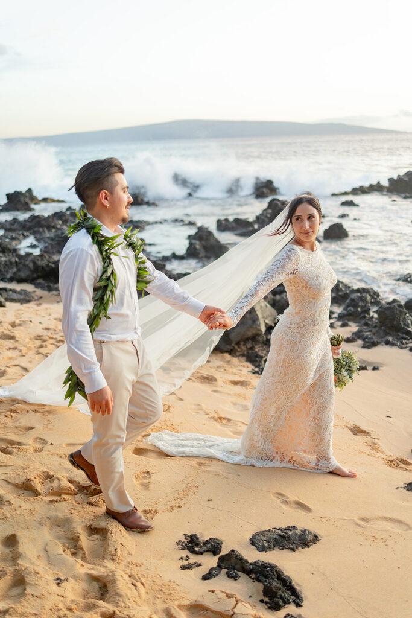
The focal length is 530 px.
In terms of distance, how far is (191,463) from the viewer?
430 cm

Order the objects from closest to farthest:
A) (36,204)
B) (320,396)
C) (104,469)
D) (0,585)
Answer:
(0,585), (104,469), (320,396), (36,204)

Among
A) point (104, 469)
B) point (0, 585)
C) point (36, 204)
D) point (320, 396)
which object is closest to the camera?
point (0, 585)

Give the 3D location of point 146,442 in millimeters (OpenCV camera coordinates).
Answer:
(-510, 1147, 4590)

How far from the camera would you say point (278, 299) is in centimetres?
948

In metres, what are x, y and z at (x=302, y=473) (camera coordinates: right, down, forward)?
(0.76, 1.30, 4.22)

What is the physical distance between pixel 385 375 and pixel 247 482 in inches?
149

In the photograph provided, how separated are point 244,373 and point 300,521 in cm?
342

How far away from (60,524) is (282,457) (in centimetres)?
182

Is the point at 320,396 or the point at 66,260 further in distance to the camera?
the point at 320,396

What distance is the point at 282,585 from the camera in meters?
2.84

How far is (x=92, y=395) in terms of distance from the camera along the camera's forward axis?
9.39ft

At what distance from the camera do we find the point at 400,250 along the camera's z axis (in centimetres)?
1554

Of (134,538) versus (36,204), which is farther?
(36,204)

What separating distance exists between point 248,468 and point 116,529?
1.33 m

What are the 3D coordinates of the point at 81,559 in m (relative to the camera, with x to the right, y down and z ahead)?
(-0.69, 1.39, 2.96)

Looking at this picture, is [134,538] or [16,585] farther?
[134,538]

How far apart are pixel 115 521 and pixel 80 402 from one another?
1.87m

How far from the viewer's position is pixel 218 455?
4379mm

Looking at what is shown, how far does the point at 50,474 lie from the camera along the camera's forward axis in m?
3.80

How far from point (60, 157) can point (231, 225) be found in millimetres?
63692

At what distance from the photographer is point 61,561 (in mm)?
2867

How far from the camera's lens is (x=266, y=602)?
2734mm
